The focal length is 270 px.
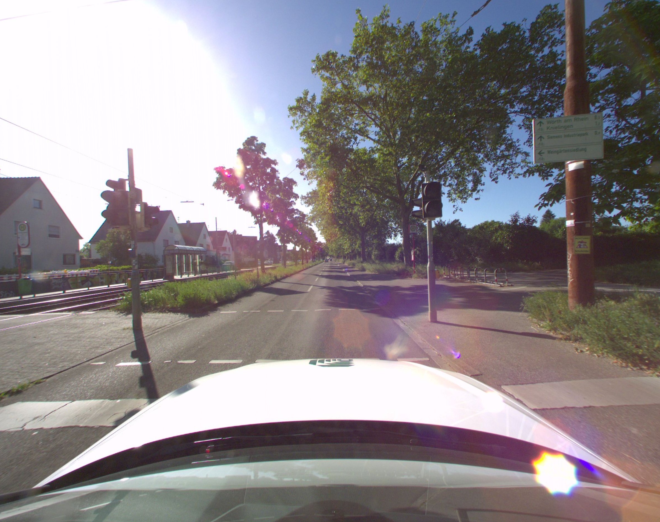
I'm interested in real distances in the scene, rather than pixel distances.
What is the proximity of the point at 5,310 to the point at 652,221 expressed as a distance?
29831mm

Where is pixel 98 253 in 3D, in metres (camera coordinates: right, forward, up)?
(-40.12, 46.23, 1.25)

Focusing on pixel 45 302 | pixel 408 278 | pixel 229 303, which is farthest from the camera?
pixel 408 278

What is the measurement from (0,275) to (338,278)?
2367 centimetres

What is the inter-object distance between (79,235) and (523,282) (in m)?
44.5

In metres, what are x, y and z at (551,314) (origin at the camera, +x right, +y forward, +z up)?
(3.73, 4.58, -0.88)

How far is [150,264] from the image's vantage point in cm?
3634

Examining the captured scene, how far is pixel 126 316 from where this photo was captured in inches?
289

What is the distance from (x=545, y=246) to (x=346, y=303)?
1481cm

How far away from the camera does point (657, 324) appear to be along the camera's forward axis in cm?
315

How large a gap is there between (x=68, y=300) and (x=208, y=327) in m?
11.0

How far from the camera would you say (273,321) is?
661cm

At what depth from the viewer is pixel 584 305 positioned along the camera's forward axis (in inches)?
180

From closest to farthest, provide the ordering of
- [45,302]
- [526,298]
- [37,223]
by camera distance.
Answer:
[526,298]
[45,302]
[37,223]

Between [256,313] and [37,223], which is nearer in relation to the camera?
[256,313]

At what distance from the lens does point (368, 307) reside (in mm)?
8331

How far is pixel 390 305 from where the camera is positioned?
843cm

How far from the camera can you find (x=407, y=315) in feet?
22.3

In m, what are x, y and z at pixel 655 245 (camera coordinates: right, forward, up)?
(20.10, 16.80, 0.93)

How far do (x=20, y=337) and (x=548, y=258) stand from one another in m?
22.9

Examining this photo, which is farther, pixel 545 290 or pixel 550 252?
pixel 550 252

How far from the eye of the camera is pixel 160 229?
4762cm

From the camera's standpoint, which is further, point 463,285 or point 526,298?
point 463,285
